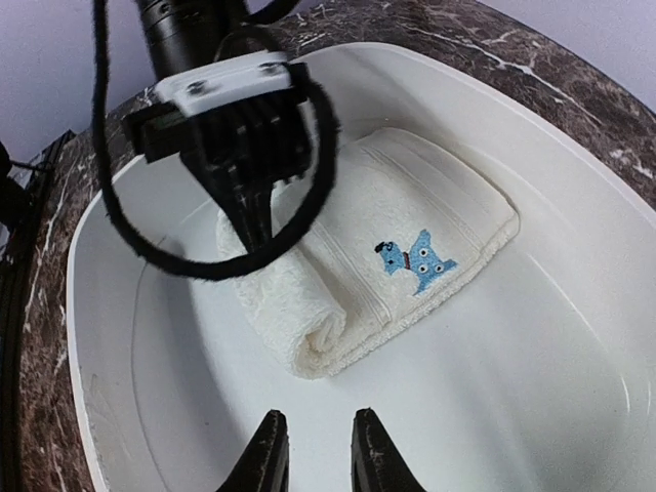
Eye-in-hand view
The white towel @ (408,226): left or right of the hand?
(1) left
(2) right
2
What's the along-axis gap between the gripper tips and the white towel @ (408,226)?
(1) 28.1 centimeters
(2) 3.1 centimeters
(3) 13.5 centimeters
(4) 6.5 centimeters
3
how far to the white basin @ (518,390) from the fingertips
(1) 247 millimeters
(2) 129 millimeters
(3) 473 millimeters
2
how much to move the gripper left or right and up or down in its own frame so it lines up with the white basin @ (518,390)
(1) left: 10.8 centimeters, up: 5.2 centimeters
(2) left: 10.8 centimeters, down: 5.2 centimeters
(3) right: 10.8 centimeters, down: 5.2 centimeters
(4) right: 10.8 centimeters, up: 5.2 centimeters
3
